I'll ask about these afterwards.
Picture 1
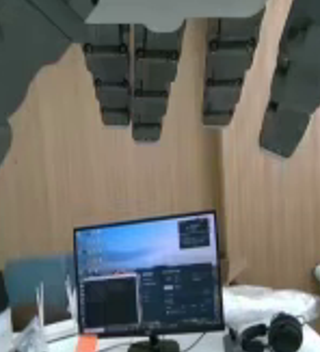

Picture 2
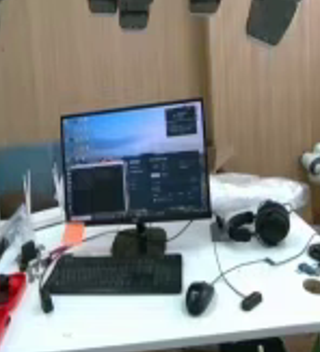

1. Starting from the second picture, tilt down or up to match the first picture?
up
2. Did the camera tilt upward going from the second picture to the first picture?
yes
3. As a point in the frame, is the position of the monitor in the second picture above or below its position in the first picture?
above
